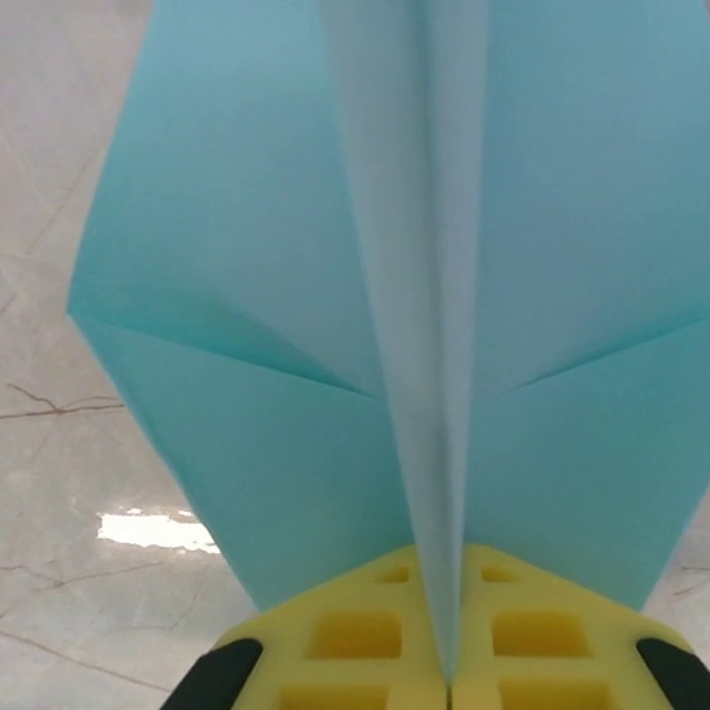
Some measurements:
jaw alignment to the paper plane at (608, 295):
Right by 23 mm, up by 43 mm
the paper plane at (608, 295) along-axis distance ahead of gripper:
13 mm
